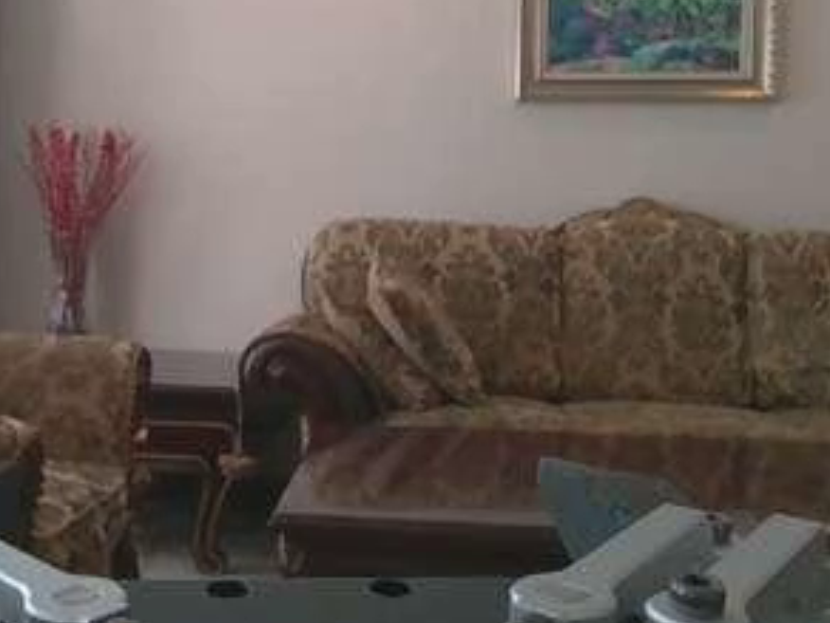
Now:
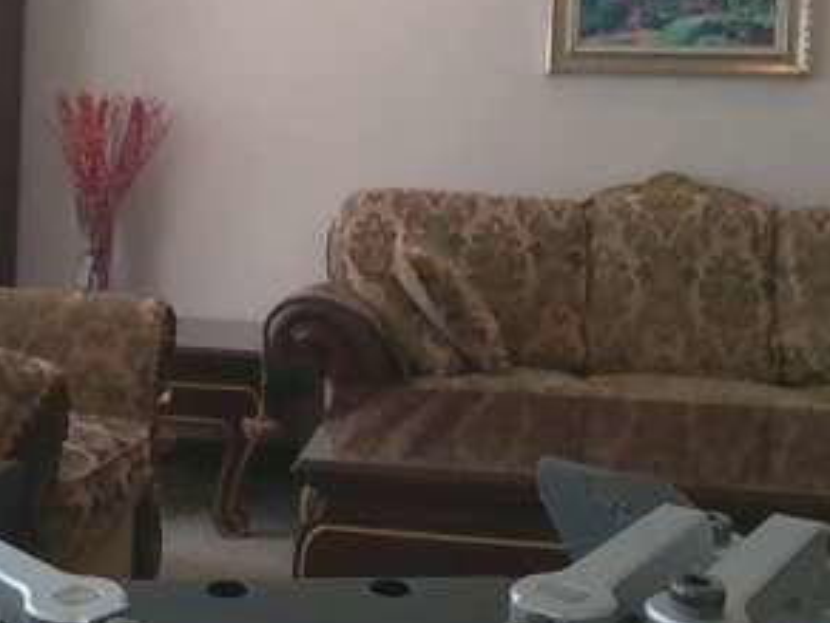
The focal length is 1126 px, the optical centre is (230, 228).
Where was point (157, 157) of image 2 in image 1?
[130, 191]
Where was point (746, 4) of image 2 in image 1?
[711, 29]
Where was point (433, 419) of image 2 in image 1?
[411, 452]
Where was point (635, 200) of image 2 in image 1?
[606, 226]
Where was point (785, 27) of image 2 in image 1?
[751, 52]
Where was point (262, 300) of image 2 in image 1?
[238, 334]
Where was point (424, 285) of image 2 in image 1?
[399, 318]
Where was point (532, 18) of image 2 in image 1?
[502, 46]
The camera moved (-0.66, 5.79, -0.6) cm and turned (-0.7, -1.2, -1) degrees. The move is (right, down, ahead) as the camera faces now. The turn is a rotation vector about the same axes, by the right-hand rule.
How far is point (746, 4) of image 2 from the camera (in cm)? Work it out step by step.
Match in image 1: (711, 29)
Lens distortion: small
With the camera's turn undone = (711, 29) rotated by (0.7, 1.2, 1) degrees = (744, 22)
Shift in y = 22 - 4 = 18 px
Pixels from centre = 22 - 228 = -206 px
Depth = (focal length × move down - pixels from centre × move ahead) / shift = (1126 × 5.79 - (-206) × (-0.6)) / 18 = (6519.54 - 123.6) / 18 = 6395.94 / 18 = 355.3 cm
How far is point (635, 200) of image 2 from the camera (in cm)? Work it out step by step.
Match in image 1: (606, 226)
Lens distortion: small
With the camera's turn undone = (606, 226) rotated by (0.7, 1.2, 1) degrees = (633, 219)
Shift in y = 219 - 200 = 19 px
Pixels from centre = 219 - 228 = -9 px
Depth = (focal length × move down - pixels from centre × move ahead) / shift = (1126 × 5.79 - (-9) × (-0.6)) / 19 = (6519.54 - 5.4) / 19 = 6514.14 / 19 = 342.8 cm
